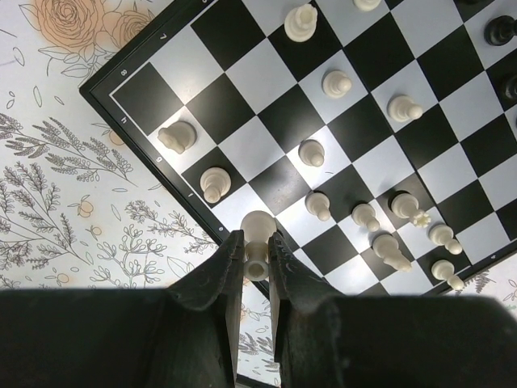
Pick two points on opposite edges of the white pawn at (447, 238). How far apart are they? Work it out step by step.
Actual span ≈ 2.2 cm
Edges: (431, 229), (461, 246)
Apparent span = √((461 − 431)² + (246 − 229)²) = 34 px
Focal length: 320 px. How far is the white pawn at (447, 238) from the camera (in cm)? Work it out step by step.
Depth = focal length × actual span ÷ apparent span = 320 × 2.2 ÷ 34 = 20.7 cm
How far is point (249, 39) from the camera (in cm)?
18.1
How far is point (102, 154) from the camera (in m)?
0.219
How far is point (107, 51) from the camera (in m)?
0.196
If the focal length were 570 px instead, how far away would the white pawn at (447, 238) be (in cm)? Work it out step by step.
Depth = focal length × actual span ÷ apparent span = 570 × 2.2 ÷ 34 = 36.9 cm
